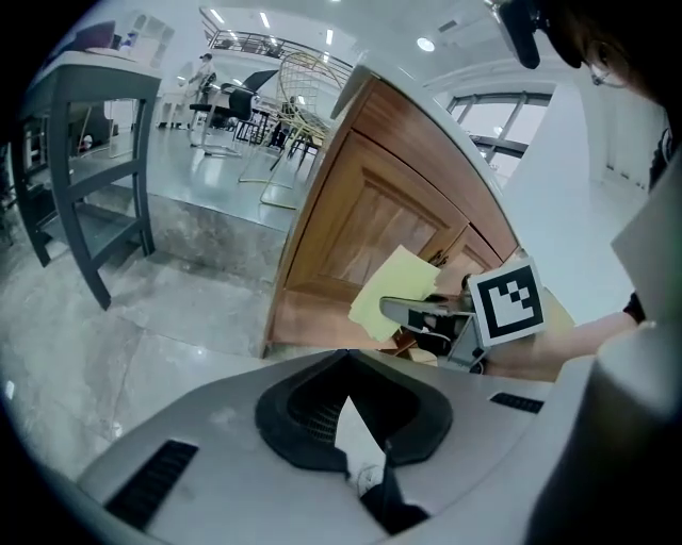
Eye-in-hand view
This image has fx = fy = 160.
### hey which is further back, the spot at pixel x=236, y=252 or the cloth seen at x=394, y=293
The spot at pixel x=236, y=252

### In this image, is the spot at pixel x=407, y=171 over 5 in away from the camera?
Yes

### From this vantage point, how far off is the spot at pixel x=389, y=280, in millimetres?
218 mm

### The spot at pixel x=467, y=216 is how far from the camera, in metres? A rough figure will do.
0.25 m

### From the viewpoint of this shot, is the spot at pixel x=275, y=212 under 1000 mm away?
Yes

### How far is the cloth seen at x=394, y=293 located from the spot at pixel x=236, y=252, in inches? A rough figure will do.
27 in

